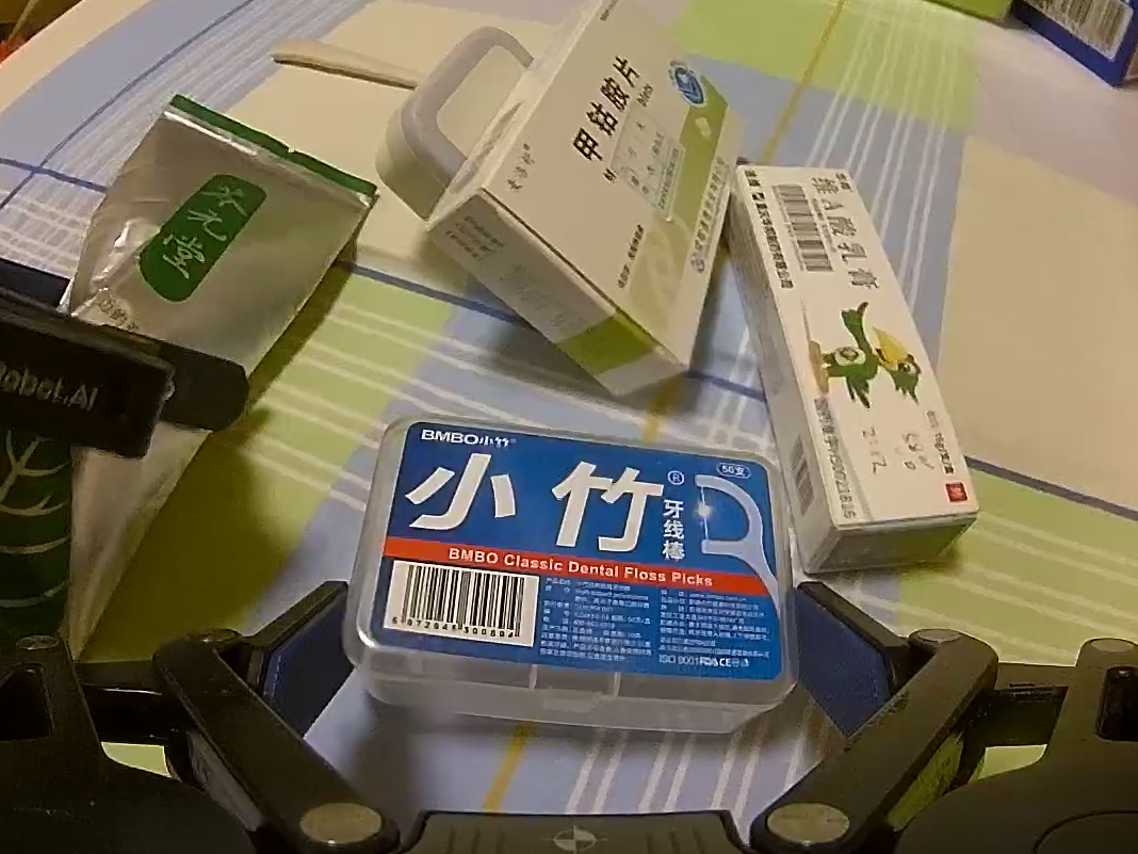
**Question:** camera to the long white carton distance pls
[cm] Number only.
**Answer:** 19.1

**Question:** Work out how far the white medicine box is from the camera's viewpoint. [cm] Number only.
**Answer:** 19.5

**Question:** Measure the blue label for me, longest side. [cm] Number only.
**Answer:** 6.7

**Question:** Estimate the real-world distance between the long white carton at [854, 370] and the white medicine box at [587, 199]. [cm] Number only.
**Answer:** 7.9

